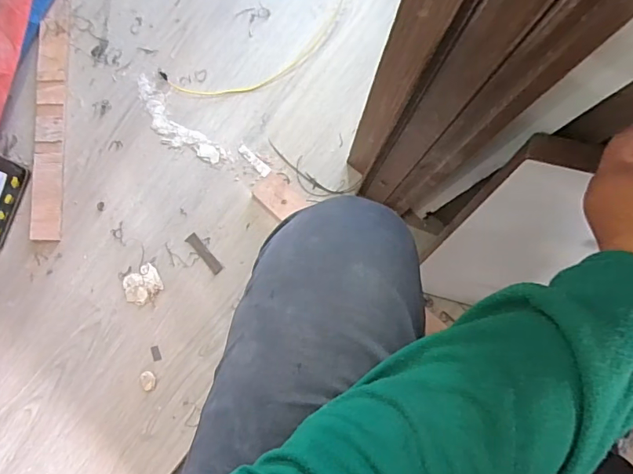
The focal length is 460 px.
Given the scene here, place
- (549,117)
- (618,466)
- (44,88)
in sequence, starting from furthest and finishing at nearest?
1. (44,88)
2. (618,466)
3. (549,117)

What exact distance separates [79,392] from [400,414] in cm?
71.4

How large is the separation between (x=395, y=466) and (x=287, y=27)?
2.583ft

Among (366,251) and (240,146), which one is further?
(240,146)

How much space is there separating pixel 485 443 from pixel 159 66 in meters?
0.810

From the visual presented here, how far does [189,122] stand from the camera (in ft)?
2.678

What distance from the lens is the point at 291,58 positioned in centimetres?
83.9

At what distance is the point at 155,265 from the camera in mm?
780

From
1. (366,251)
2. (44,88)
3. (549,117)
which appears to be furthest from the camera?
(44,88)

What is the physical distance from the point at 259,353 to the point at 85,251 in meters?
0.613

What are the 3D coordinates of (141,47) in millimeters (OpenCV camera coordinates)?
(-329, -352, 835)

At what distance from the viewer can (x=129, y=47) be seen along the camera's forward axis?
2.730 feet

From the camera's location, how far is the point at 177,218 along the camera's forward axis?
0.792 meters

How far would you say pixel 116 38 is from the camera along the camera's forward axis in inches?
32.95

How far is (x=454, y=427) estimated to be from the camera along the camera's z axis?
0.240 m

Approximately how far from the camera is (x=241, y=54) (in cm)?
83.8

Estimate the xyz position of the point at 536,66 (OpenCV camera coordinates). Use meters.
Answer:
(0.131, -0.104, 0.322)

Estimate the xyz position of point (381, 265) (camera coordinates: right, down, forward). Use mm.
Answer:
(39, 20, 311)

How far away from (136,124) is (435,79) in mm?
601

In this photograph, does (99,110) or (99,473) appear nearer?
(99,473)

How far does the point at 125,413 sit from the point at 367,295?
63.2 centimetres

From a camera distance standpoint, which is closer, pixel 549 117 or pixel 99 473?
pixel 549 117

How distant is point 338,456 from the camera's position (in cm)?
23.5
